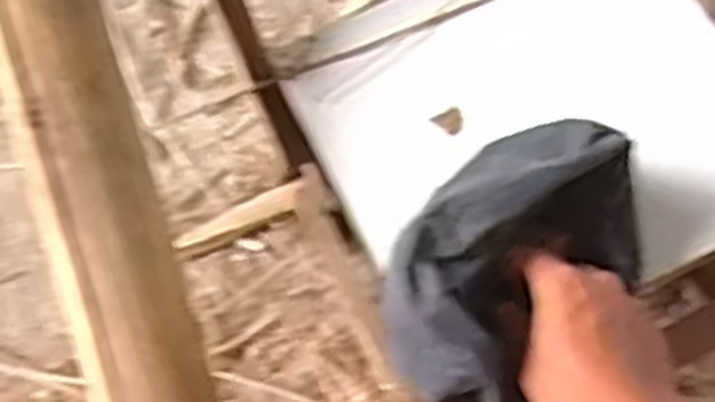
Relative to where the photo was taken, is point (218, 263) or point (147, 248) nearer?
point (147, 248)

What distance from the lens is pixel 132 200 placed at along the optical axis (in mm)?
593

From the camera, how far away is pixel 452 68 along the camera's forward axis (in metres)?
0.715

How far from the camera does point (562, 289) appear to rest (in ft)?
1.803

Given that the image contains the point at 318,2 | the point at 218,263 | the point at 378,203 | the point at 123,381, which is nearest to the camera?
the point at 123,381

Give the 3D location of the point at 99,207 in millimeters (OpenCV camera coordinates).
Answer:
(-144, 4, 584)

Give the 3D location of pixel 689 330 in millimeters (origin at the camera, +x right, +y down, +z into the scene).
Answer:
(260, 101, 801)

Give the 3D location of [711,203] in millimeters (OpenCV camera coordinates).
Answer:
(229, 2, 659)

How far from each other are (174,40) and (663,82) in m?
0.493

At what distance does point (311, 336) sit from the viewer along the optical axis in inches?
33.14

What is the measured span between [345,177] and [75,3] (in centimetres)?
20.4

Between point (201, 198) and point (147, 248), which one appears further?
point (201, 198)

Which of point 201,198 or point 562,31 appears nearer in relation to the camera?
point 562,31

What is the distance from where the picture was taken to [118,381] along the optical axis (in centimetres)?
57.1

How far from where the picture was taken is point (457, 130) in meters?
0.690

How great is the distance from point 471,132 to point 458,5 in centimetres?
10.8

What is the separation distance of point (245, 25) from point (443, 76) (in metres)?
0.140

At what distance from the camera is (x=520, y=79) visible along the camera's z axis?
71.0cm

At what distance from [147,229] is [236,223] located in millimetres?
279

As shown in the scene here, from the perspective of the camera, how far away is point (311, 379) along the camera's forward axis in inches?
32.05

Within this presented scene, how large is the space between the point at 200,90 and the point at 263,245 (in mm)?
174

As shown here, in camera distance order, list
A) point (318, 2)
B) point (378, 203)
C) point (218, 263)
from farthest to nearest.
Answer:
1. point (318, 2)
2. point (218, 263)
3. point (378, 203)

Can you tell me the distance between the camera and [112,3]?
1.014 meters
